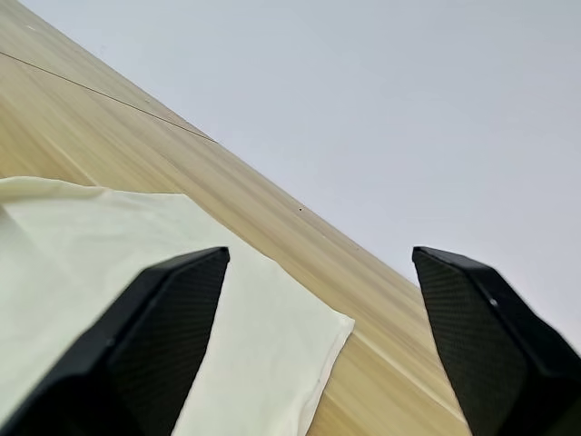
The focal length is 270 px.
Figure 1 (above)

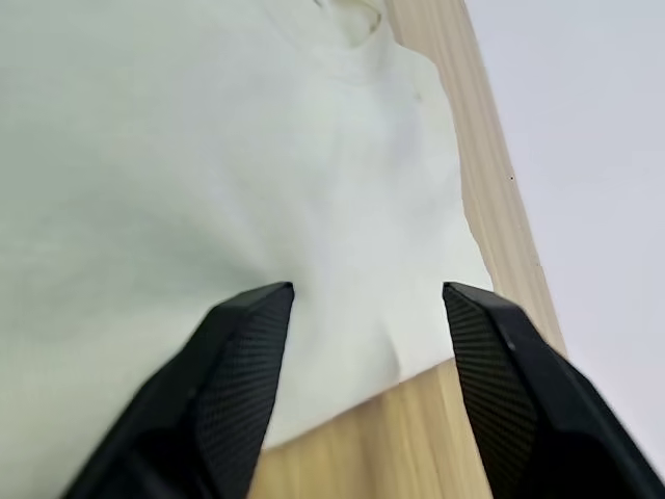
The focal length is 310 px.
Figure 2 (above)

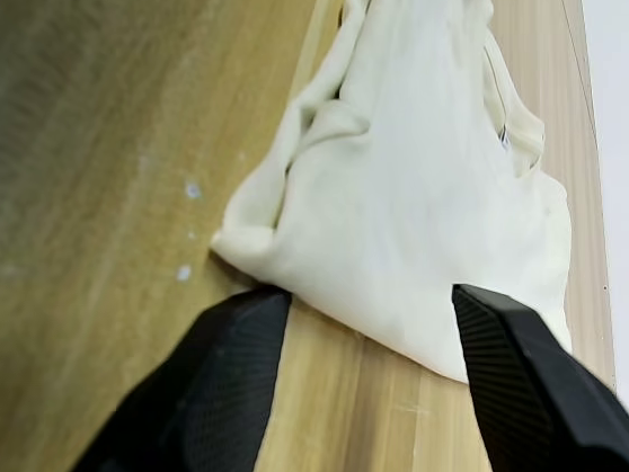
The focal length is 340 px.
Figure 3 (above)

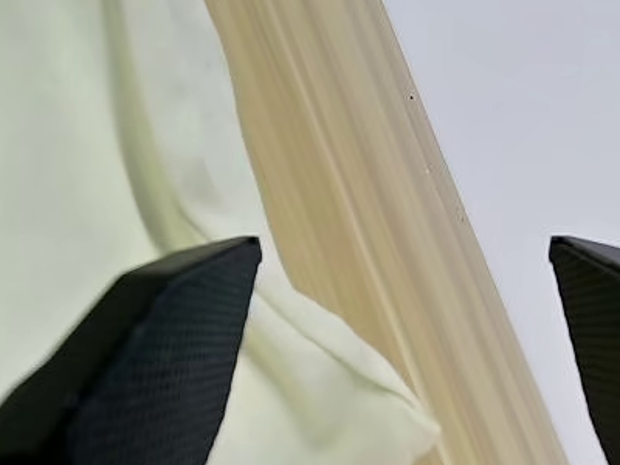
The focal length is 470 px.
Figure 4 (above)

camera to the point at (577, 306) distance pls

It's 8.3 centimeters away.

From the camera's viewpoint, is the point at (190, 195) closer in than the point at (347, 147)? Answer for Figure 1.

Yes

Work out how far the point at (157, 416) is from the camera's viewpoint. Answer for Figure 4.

Around 6.7 centimeters.

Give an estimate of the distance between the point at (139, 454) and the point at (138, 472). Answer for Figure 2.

I get 0.3 centimeters.

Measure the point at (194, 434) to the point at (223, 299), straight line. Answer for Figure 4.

Roughly 2.2 centimeters in a straight line.

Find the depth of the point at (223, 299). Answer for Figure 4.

Its depth is about 8.6 centimeters.

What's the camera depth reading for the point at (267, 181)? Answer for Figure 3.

About 9.8 centimeters from the camera.

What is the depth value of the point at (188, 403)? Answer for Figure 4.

I'd estimate 7.5 centimeters.

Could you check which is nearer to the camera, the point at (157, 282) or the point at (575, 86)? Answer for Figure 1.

The point at (157, 282) is the nearer one.

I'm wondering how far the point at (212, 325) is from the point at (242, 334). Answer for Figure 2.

Just about 0.6 centimeters.

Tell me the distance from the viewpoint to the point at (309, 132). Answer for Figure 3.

Depth: 10.9 centimeters.

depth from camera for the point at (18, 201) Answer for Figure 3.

I'd estimate 7.6 centimeters.

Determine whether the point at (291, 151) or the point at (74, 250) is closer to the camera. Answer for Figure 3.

Closer: the point at (74, 250)

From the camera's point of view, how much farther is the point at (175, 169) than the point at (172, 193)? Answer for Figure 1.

Close to 6.4 centimeters.

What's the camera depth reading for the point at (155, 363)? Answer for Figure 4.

Roughly 6.6 centimeters from the viewpoint.

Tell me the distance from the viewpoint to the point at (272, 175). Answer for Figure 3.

The camera is 9.9 centimeters from the point at (272, 175).

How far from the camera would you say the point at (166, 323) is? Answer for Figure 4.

The point at (166, 323) sits about 6.8 centimeters away.

